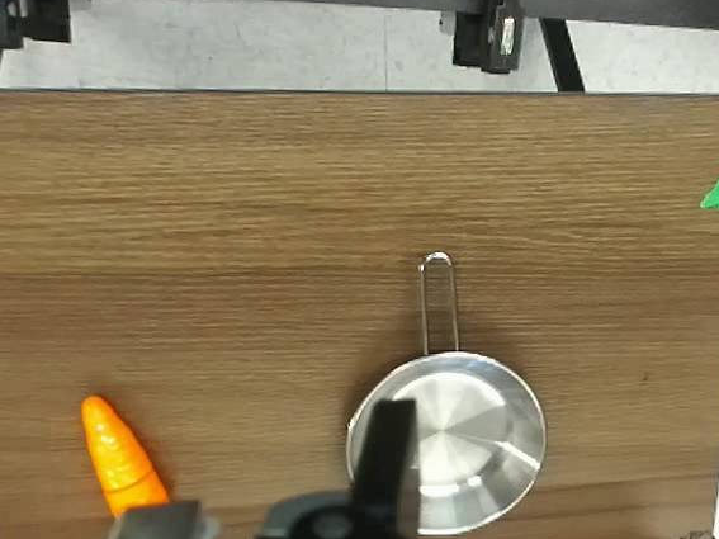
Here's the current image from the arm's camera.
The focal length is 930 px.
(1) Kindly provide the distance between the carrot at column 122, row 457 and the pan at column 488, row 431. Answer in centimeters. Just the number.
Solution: 23.5
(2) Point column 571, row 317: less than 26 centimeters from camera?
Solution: No
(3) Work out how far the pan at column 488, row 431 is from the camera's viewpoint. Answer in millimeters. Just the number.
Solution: 626
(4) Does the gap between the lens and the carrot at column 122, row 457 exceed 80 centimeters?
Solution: No
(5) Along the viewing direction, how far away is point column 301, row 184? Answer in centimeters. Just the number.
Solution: 57.8
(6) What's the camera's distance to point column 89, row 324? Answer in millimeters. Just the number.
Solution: 604
